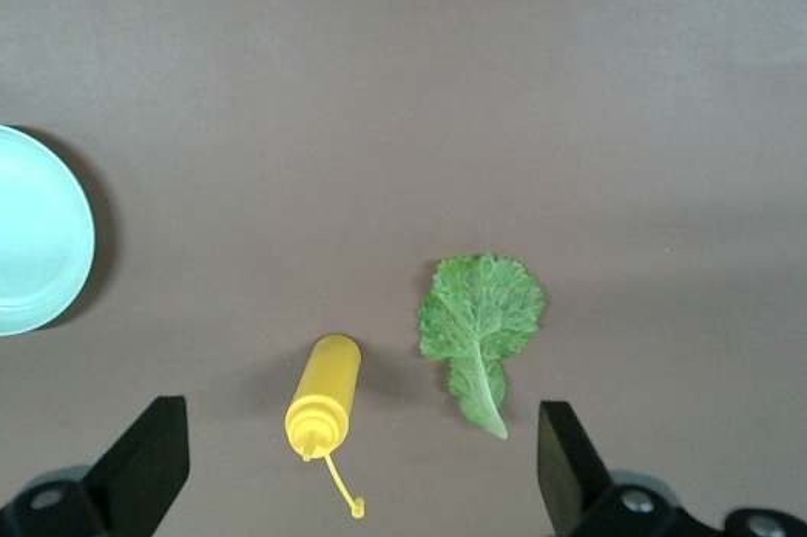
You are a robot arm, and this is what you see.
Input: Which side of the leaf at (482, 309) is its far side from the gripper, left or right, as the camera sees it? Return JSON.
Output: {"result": "right"}
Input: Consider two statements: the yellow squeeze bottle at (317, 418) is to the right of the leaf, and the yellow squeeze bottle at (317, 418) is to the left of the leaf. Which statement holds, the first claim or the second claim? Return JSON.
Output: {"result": "the second claim"}
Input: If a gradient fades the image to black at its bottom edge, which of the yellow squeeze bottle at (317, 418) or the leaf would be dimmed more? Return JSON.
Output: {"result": "the yellow squeeze bottle"}
